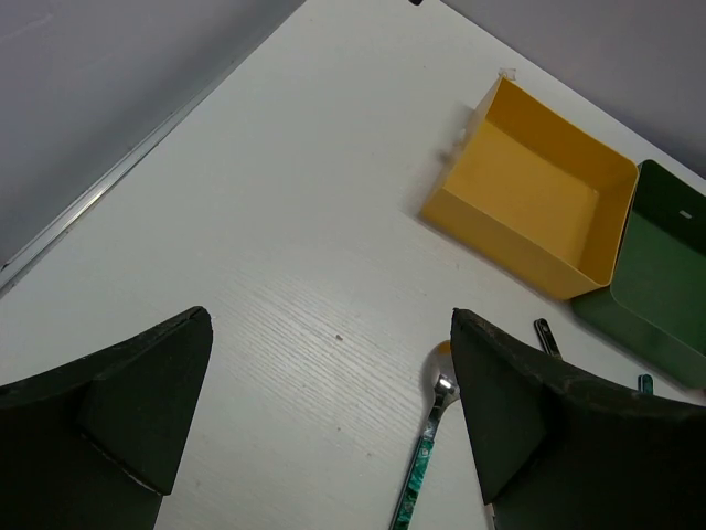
Prompt: How much is the distance from the yellow box seen at (530, 193) to the spot at (674, 109) (metres)? Number only.
Response: 0.270

Prompt: Say the depth of the teal spoon seen at (425, 453). Use metres. Number only.
Response: 0.377

Prompt: What's the distance to the green box seen at (662, 277) from the camera position (metres)? Number only.
Response: 0.527

